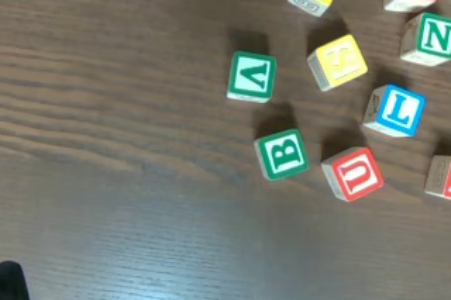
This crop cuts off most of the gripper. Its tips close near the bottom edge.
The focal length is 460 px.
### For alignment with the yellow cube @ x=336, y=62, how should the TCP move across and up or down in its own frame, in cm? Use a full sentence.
To center the yellow cube @ x=336, y=62 on the tool axis, the gripper moves 6.5 centimetres right and 3.0 centimetres down.

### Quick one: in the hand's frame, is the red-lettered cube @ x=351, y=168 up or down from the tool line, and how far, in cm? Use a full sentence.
The up/down offset of the red-lettered cube @ x=351, y=168 from the tool axis, in the end effector's frame, is 9.6 centimetres down.

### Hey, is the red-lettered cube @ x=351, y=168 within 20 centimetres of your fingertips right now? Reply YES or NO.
NO

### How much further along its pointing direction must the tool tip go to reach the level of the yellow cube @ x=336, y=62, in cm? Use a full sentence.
Projected onto the approach axis, the distance from the fingertips to the yellow cube @ x=336, y=62 comes to 24.3 centimetres.

